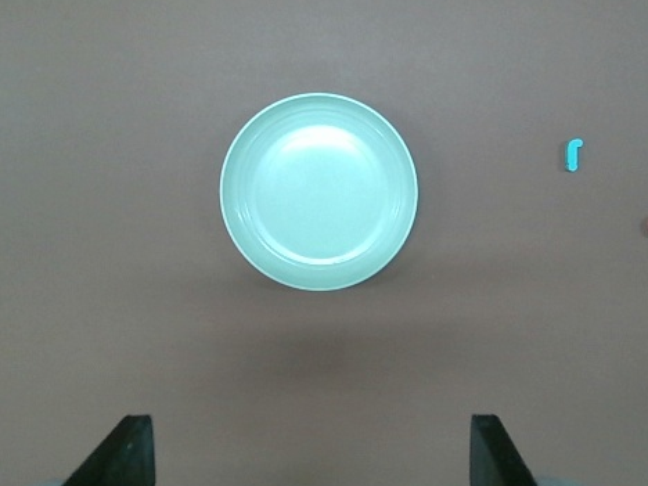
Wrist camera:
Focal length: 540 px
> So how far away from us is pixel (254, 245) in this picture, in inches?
22
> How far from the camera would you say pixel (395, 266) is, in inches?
22
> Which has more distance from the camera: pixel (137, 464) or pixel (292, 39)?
pixel (292, 39)
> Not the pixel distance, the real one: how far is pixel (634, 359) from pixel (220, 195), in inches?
19
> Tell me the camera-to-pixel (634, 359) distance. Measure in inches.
23
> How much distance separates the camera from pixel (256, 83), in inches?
21
